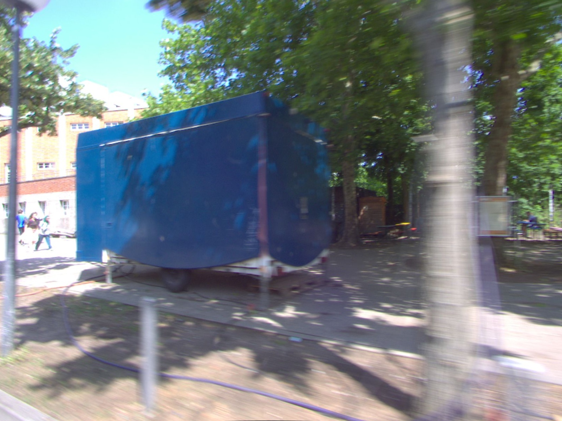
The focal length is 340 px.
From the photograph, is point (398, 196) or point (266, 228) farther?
point (398, 196)

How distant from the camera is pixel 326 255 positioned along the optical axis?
22.8 feet

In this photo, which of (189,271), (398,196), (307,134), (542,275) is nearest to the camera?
(189,271)

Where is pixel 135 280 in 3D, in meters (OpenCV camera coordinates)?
(-3.03, 1.40, 7.02)

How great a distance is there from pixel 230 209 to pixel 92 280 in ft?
13.5

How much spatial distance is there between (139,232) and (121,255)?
25.2 inches

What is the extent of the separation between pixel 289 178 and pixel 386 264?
193 inches

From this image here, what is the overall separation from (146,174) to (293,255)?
115 inches

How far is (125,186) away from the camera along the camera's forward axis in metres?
6.28

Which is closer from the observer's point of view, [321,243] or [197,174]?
[197,174]

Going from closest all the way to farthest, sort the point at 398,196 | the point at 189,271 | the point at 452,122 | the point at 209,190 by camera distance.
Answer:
the point at 452,122 → the point at 209,190 → the point at 189,271 → the point at 398,196

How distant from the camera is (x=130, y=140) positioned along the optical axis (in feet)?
20.5

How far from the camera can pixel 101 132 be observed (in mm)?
6679

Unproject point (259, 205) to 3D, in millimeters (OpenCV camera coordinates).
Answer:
(-304, -65, 4851)

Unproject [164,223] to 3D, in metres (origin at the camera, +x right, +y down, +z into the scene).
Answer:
(-1.97, 0.22, 5.77)

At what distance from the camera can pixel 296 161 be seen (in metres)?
5.67

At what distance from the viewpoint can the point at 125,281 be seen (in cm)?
704

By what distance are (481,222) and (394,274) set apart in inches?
217

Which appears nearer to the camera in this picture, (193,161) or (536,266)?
(193,161)

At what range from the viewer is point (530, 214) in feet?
58.3

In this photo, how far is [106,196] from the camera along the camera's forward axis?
6.54 metres

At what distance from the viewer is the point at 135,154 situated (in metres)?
6.14

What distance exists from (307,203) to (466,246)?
4.00 meters
